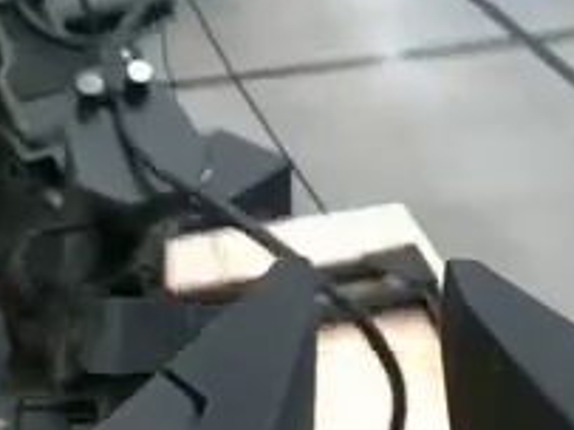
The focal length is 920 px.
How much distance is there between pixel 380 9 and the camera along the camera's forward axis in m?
3.763

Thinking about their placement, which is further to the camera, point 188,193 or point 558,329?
point 188,193

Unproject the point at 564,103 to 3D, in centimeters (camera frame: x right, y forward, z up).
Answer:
(93.9, 308.3, 38.1)

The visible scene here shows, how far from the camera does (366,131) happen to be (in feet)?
9.708

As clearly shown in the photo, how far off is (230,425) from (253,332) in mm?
17

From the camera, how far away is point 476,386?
0.091 meters

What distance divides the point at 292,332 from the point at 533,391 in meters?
0.022

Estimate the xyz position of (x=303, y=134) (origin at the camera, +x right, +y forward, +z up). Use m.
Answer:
(0.055, 2.946, 0.262)

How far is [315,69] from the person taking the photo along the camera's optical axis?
3.335 metres

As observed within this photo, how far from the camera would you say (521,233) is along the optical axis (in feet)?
8.216

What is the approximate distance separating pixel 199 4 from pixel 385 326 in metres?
3.157

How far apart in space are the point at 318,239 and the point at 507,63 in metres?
2.522

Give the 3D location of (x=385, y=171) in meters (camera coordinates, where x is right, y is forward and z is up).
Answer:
(0.299, 2.767, 0.135)

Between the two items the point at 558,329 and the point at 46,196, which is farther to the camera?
the point at 46,196

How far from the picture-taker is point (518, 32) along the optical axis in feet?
11.687

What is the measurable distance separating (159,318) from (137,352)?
0.017 m

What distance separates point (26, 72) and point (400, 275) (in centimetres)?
58.7

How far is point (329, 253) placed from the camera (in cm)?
98.1

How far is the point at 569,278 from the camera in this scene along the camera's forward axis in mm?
2344

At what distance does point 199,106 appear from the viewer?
310.0cm
